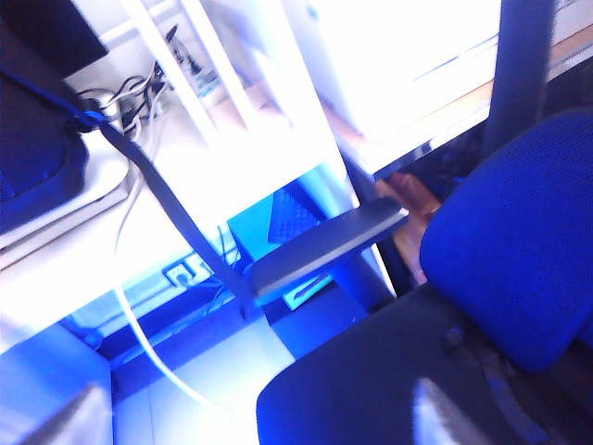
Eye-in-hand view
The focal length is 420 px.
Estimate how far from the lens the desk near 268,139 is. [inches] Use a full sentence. From the viewpoint of this photo, the desk near 268,139 is 26.5 in away.
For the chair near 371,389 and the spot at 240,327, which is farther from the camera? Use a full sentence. Of the chair near 371,389 and the spot at 240,327, the more remote from the camera is the spot at 240,327.
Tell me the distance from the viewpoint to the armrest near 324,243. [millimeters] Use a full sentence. Relative to the camera, the armrest near 324,243 sits at a depth of 607 mm.
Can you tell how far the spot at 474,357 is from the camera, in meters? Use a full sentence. The distance between the lens and the spot at 474,357 is 0.603 m.
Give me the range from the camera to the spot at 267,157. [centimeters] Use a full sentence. Seen from the camera, the spot at 267,157 lies at a depth of 65.2 cm.
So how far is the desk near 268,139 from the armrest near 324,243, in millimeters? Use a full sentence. Taking depth into account, the desk near 268,139 and the armrest near 324,243 are 195 mm apart.
